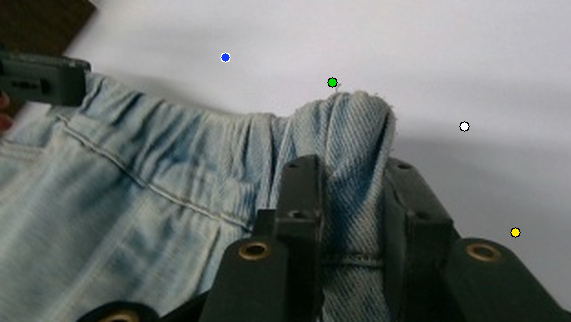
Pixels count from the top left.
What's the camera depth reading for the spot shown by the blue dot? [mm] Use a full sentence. Relative to the camera, the spot shown by the blue dot sits at a depth of 282 millimetres.
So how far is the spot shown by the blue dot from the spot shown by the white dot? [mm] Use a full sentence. The actual distance between the spot shown by the blue dot and the spot shown by the white dot is close to 177 millimetres.
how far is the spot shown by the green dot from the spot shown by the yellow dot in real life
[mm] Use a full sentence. The estimated distance from the spot shown by the green dot to the spot shown by the yellow dot is 119 millimetres.
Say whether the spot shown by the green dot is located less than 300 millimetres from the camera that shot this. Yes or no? Yes.
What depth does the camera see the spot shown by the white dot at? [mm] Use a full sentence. The camera is separated from the spot shown by the white dot by 164 millimetres.
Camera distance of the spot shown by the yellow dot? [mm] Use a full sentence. Seen from the camera, the spot shown by the yellow dot lies at a depth of 135 millimetres.
